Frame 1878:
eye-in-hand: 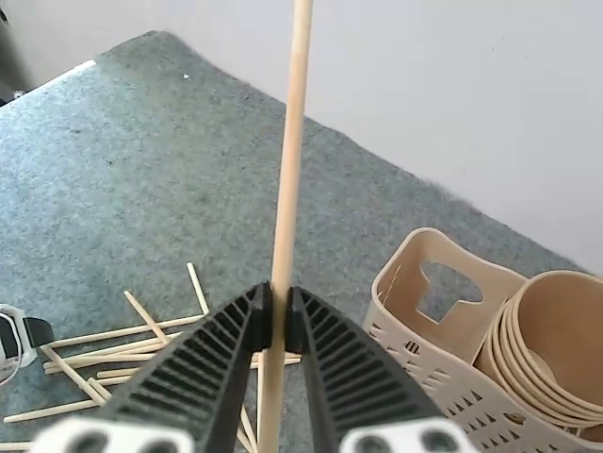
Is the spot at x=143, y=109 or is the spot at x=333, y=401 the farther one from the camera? The spot at x=143, y=109
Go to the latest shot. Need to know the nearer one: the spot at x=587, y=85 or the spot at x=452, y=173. The spot at x=587, y=85
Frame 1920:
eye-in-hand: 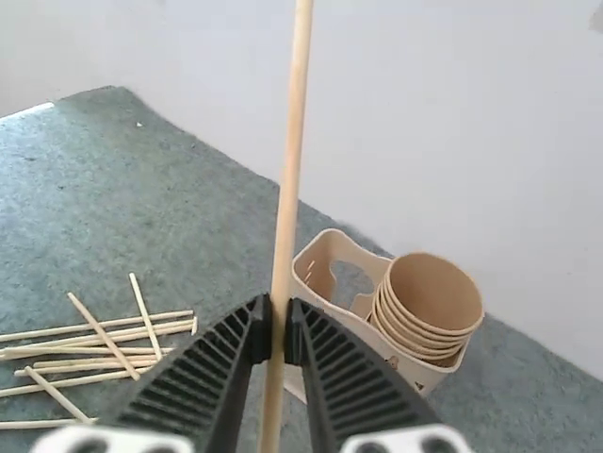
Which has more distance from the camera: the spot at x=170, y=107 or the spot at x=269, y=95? The spot at x=170, y=107
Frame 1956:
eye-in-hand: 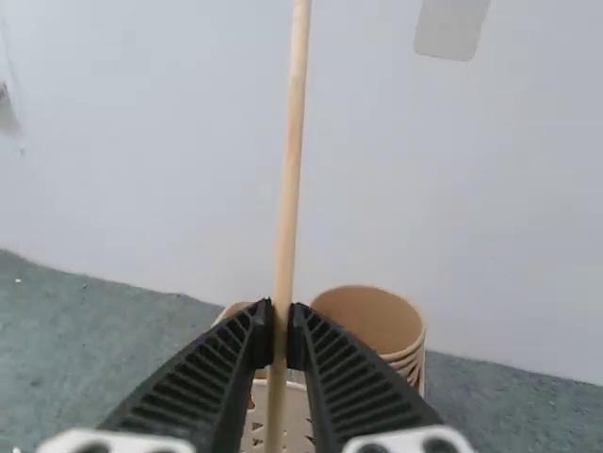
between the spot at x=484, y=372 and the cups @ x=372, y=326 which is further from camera The spot at x=484, y=372
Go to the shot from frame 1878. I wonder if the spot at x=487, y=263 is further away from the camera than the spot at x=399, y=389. Yes
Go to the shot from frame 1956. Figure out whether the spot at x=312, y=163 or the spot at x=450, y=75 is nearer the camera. The spot at x=450, y=75
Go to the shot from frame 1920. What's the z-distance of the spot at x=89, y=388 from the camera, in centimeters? 39.2 cm
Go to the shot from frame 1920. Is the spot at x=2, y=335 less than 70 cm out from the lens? Yes
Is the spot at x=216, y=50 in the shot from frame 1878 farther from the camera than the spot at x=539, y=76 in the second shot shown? Yes
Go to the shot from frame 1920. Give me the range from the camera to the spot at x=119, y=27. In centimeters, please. 69.8 cm
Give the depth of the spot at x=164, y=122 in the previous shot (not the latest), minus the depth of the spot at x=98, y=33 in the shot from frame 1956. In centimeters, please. 22.4 cm
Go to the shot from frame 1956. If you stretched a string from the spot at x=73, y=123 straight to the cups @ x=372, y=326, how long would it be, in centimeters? 48.8 cm
